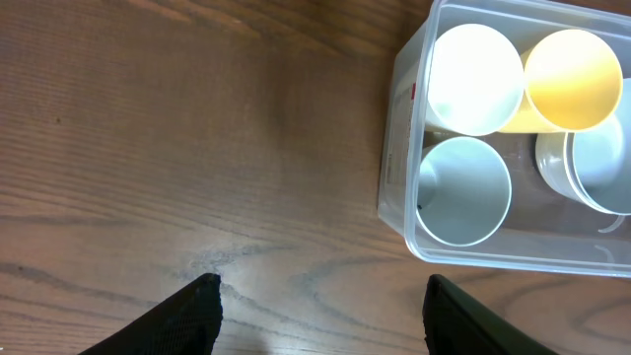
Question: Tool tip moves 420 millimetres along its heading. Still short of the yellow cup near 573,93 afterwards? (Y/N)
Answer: N

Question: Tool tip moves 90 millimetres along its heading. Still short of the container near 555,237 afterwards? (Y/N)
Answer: Y

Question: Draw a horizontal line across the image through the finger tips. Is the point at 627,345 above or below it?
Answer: In the image, the point at 627,345 is below the finger tips.

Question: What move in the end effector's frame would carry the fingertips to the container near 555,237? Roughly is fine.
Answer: Move 0.25 metres to the right, 0.13 metres down and 0.20 metres forward.

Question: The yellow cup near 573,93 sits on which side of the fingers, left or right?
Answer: Should be right.

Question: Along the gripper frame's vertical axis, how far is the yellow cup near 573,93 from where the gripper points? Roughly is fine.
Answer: Go 0.02 metres up.

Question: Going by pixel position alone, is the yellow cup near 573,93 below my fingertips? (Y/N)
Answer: N.

